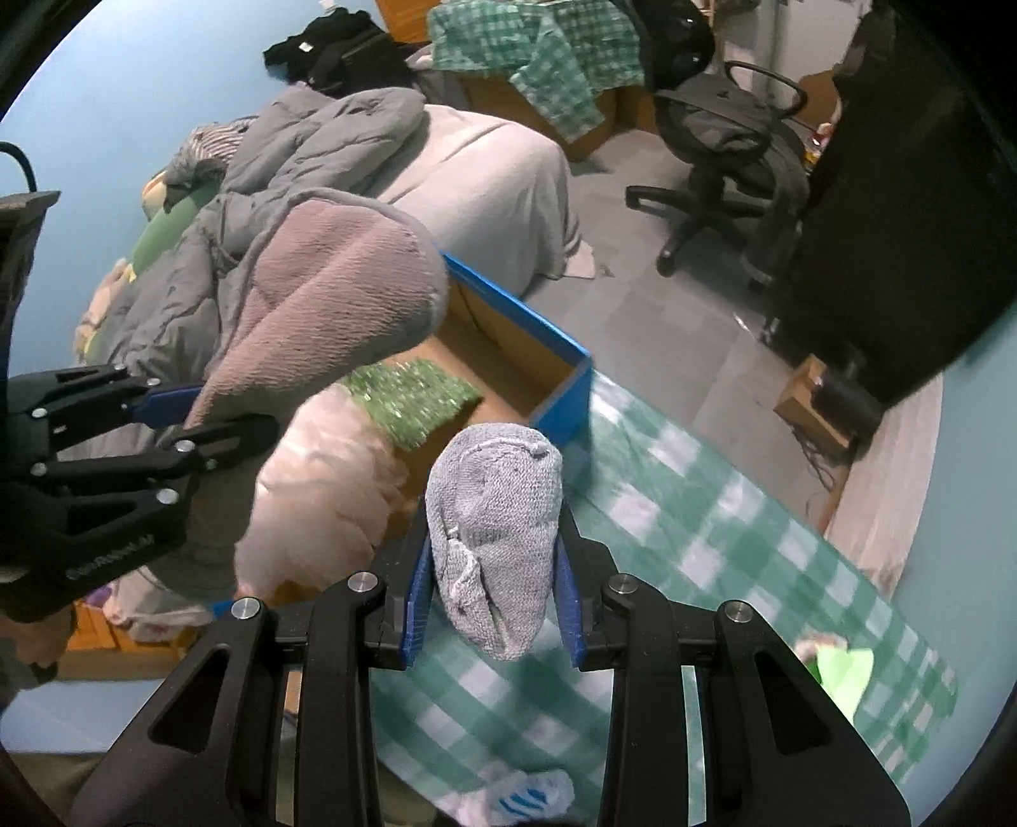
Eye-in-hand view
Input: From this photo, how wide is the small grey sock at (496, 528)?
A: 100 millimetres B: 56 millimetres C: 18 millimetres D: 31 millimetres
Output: D
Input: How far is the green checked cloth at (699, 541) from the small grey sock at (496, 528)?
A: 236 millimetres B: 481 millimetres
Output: A
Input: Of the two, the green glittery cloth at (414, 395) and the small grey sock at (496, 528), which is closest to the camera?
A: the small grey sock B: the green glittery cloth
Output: A
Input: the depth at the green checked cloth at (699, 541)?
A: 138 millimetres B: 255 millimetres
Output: B
